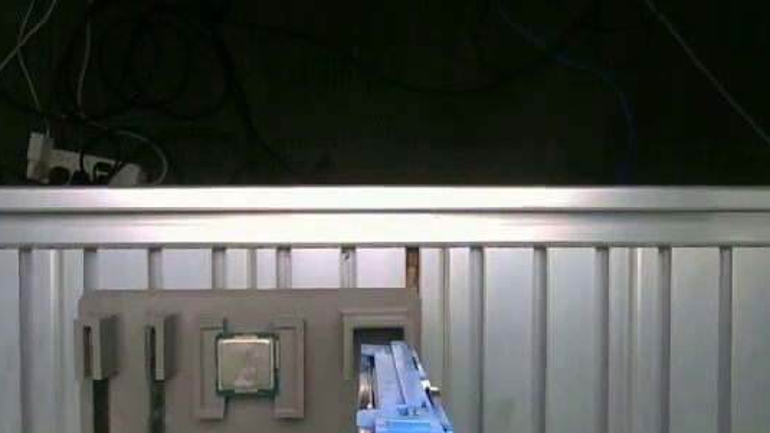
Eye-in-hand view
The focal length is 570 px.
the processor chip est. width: 34 millimetres
